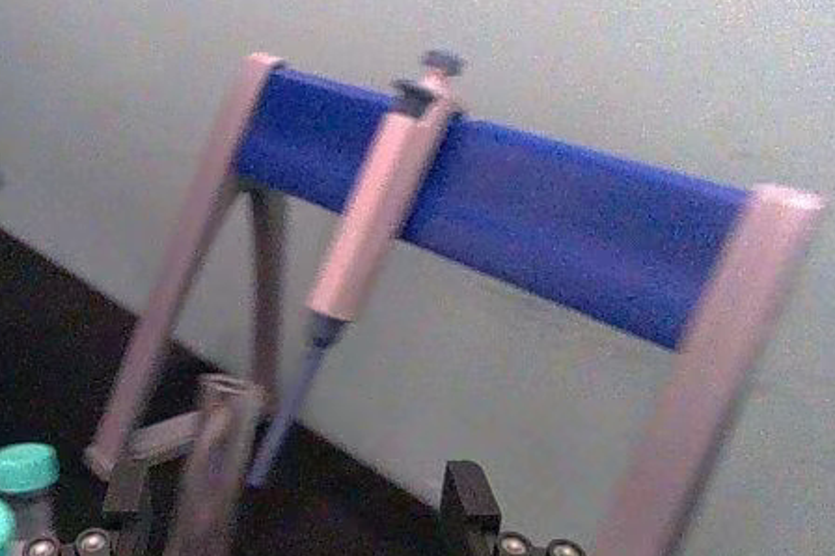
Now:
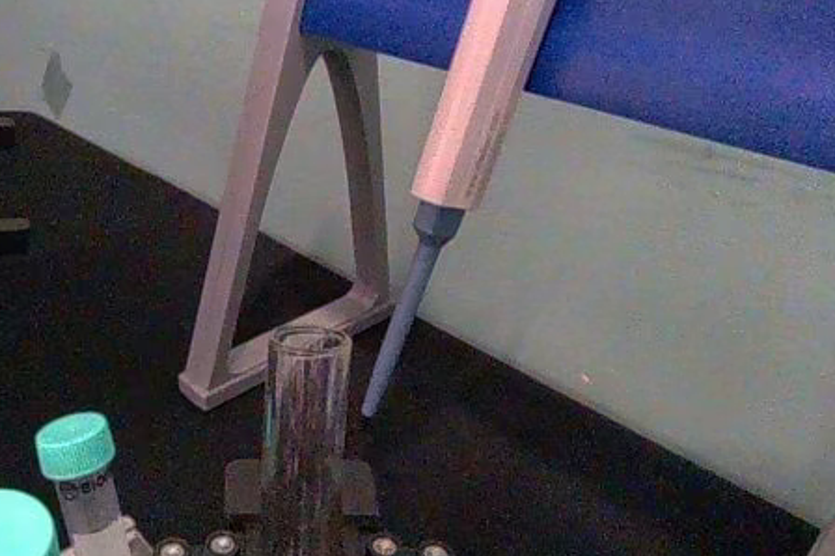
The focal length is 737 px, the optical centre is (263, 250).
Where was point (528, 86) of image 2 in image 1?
[400, 236]
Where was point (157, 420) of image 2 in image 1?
[61, 488]
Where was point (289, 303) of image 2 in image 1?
[188, 398]
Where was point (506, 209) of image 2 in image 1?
[380, 335]
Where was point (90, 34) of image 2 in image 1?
[32, 139]
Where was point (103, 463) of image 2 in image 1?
[46, 484]
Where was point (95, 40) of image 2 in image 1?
[36, 145]
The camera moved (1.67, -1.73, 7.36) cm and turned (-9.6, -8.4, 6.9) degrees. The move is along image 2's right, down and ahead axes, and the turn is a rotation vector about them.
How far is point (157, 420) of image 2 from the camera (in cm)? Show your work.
Same point in image 1: (61, 488)
Lens distortion: small
Without the rotation = (61, 488) rotated by (9.6, 8.4, -6.9) degrees = (200, 368)
Parallax in y = 368 − 420 = -52 px
Pixels from centre = 368 − 250 = 118 px
Depth = (focal length × move down − pixels from centre × move ahead) ÷ parallax = (737 × (-1.73) − 118 × 7.36) ÷ (-52) = (-1275.01 − 868.48) ÷ (-52) = -2143.49 ÷ (-52) = 41.2 cm
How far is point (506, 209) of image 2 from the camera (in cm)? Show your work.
Same point in image 1: (380, 335)
Lens distortion: small
Without the rotation = (380, 335) rotated by (9.6, 8.4, -6.9) degrees = (496, 190)
Parallax in y = 190 − 209 = -19 px
Pixels from centre = 190 − 250 = -60 px
Depth = (focal length × move down − pixels from centre × move ahead) ÷ parallax = (737 × (-1.73) − (-60) × 7.36) ÷ (-19) = (-1275.01 − (-441.6)) ÷ (-19) = -833.41 ÷ (-19) = 43.9 cm
